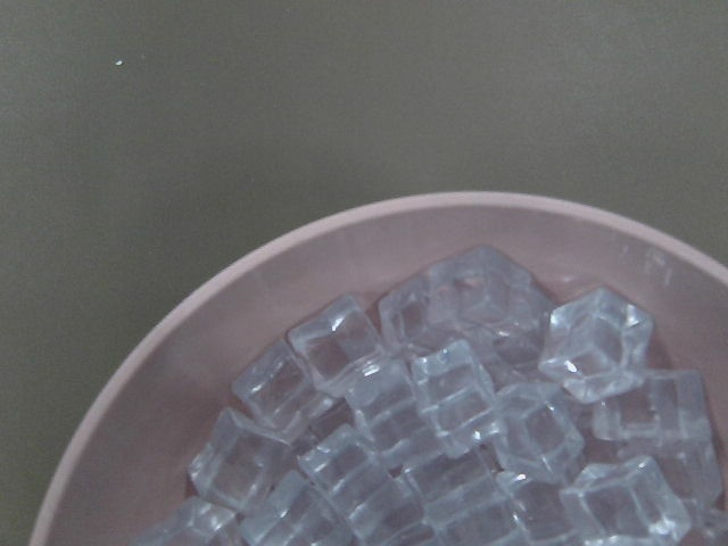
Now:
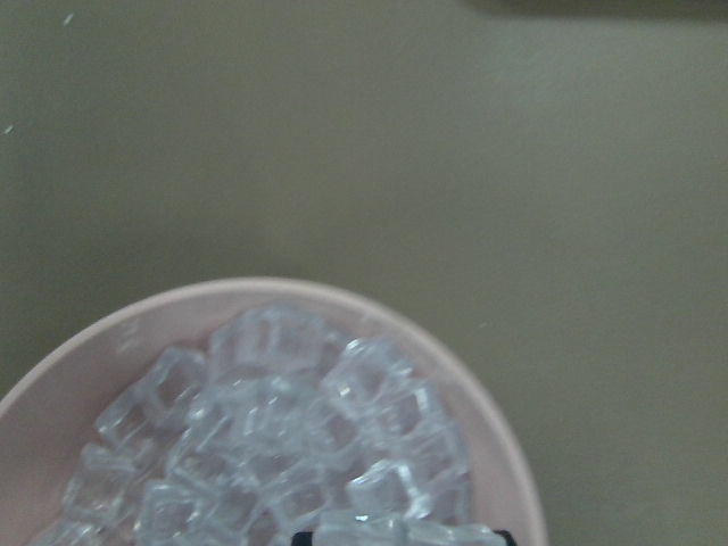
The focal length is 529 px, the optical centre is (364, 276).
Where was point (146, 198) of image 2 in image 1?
[284, 132]
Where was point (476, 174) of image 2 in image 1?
[685, 122]
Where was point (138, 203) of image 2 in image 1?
[275, 137]
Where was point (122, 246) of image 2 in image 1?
[254, 187]
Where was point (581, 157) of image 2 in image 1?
out of view
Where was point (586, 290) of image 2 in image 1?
out of view
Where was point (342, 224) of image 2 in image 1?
[520, 174]
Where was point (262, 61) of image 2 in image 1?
out of view
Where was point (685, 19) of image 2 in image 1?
out of view
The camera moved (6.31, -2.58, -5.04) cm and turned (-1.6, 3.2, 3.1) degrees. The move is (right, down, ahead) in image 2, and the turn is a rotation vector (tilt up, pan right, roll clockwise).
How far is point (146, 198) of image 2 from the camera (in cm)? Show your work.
In image 1: (284, 132)
Lens distortion: small
Without the rotation = (284, 132) rotated by (1.6, -3.2, -3.1) degrees = (244, 120)
Shift in x = 244 - 146 = 98 px
Pixels from centre = 244 - 364 = -120 px
Depth = (focal length * move right - pixels from centre * move ahead) / shift = (529 * 6.31 - (-120) * (-5.04)) / 98 = (3337.99 - 604.8) / 98 = 2733.19 / 98 = 27.9 cm
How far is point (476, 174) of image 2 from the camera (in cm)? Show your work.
In image 1: (685, 122)
Lens distortion: small
Without the rotation = (685, 122) rotated by (1.6, -3.2, -3.1) degrees = (640, 95)
Shift in x = 640 - 476 = 164 px
Pixels from centre = 640 - 364 = 276 px
Depth = (focal length * move right - pixels from centre * move ahead) / shift = (529 * 6.31 - 276 * (-5.04)) / 164 = (3337.99 - (-1391.04)) / 164 = 4729.03 / 164 = 28.8 cm
